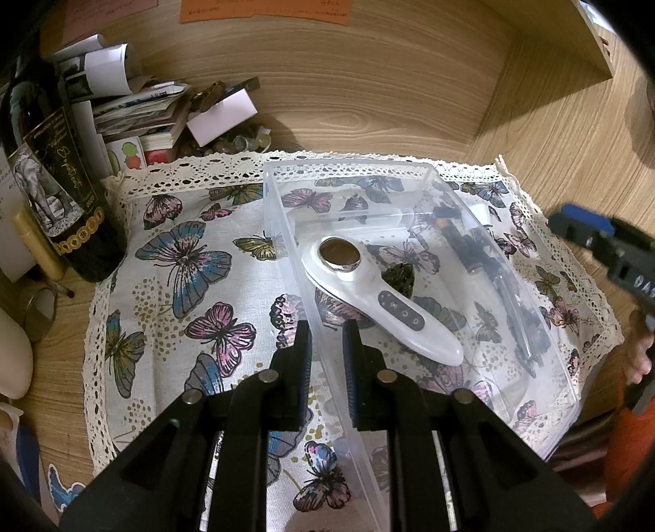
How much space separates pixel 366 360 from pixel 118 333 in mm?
191

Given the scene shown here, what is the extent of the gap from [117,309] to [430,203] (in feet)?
1.03

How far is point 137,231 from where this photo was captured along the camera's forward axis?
0.682 feet

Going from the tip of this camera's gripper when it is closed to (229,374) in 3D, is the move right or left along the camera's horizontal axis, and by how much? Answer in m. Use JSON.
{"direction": "left", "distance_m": 0.066}

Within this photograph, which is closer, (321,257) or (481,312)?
(321,257)

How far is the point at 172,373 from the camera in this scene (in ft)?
0.45

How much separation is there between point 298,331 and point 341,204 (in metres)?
0.15

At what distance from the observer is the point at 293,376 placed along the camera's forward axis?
8.1 centimetres

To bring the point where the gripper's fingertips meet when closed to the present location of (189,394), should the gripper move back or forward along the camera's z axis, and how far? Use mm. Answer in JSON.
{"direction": "back", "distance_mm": 66}

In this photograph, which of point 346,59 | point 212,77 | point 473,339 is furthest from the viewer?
point 346,59

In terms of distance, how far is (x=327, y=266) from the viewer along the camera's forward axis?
0.17 m

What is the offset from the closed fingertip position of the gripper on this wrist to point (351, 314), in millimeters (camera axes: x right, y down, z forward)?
(18, 3, 64)

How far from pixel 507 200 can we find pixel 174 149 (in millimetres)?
507

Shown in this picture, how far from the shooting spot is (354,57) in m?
0.26

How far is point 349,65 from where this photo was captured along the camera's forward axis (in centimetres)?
26.5

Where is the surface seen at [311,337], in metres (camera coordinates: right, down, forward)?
(-0.008, 0.032, 0.109)

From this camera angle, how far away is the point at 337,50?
9.53 inches

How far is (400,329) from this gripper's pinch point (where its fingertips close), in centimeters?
6.8

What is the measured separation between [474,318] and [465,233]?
82mm

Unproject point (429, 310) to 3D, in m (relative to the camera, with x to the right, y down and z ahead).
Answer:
(0.090, 0.040, 0.210)

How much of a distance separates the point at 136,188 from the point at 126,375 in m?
0.18

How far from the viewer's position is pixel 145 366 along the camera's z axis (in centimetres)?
13.5

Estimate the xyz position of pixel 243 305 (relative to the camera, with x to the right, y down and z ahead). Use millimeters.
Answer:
(-64, 30, 181)

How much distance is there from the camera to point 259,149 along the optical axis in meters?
0.26

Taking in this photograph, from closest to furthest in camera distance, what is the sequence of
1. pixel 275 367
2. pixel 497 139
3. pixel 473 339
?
1. pixel 275 367
2. pixel 473 339
3. pixel 497 139

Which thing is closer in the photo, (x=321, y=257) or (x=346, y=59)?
(x=321, y=257)

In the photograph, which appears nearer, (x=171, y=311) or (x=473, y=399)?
(x=473, y=399)
